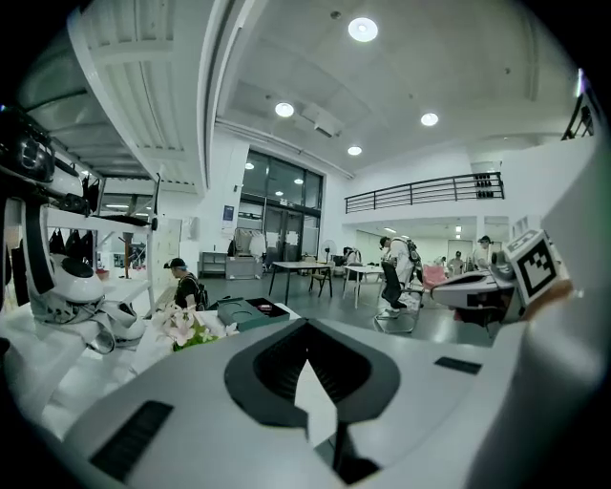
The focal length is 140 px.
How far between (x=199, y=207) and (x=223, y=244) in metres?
1.387

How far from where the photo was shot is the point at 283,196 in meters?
5.662

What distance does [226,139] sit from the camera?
4.040 meters

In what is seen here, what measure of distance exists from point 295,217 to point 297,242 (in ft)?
3.450

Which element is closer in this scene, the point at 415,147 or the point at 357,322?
the point at 357,322

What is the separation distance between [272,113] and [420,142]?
223.62 inches

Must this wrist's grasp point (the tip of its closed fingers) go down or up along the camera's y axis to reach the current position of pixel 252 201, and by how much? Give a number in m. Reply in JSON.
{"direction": "up", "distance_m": 1.644}

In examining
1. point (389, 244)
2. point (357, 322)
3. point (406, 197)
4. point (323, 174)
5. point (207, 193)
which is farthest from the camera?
point (323, 174)

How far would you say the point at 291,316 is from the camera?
739 millimetres

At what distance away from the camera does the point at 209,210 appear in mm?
3923

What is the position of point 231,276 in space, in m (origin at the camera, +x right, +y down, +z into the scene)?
(-2.153, 0.914, 3.932)

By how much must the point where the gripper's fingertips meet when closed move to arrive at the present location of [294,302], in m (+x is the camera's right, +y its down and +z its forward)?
(-0.222, 1.115, 2.735)

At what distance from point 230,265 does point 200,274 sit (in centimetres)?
99.8

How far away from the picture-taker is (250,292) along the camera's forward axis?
10.172 feet

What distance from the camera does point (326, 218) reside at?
638.0 centimetres

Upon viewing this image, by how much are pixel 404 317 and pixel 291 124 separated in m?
6.654

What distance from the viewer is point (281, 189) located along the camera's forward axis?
560.8 cm

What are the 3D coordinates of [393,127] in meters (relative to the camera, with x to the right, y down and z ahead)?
(3.259, -4.338, 3.935)

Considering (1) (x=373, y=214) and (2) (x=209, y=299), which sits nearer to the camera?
(2) (x=209, y=299)

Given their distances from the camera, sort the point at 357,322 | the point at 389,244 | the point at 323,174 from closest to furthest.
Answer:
the point at 357,322 < the point at 389,244 < the point at 323,174

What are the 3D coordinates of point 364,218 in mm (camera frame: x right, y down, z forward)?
(2619, -1204, 6082)

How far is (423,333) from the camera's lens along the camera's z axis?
5.309 ft

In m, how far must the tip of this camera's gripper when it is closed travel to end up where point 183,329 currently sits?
0.383

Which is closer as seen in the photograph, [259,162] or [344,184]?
[259,162]

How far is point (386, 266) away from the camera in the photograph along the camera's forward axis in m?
2.035

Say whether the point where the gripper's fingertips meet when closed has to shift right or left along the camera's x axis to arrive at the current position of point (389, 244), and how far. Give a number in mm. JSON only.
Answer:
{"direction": "right", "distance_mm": 1725}

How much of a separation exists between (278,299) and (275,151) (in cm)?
523.4
